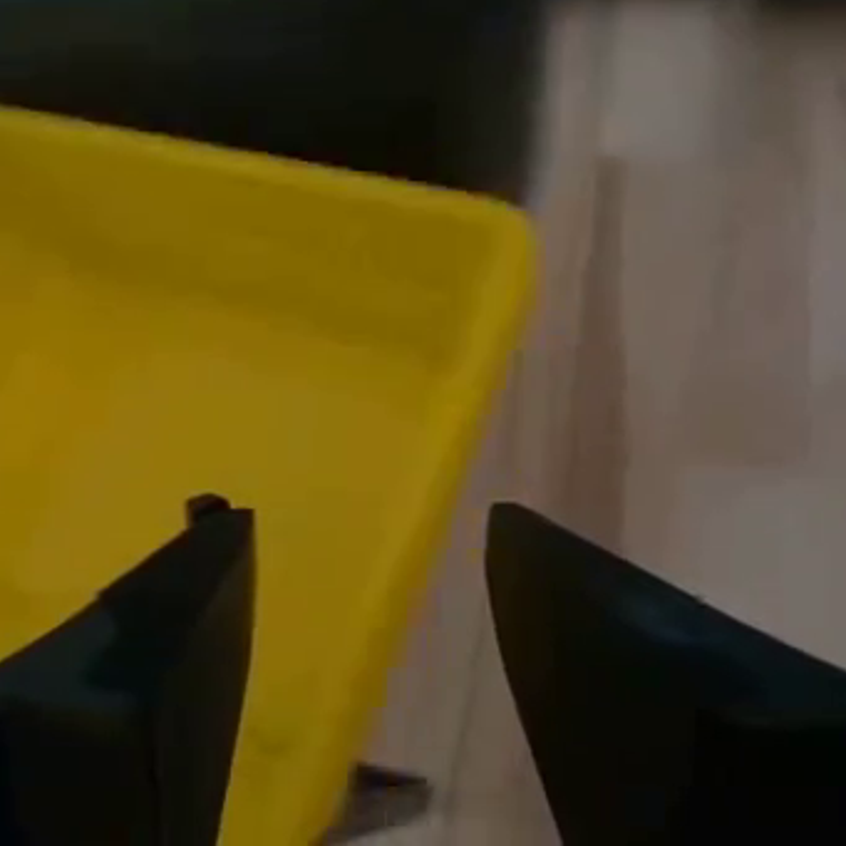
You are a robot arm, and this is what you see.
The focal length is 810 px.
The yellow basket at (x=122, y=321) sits 15.8 centimeters from the gripper's fingertips.
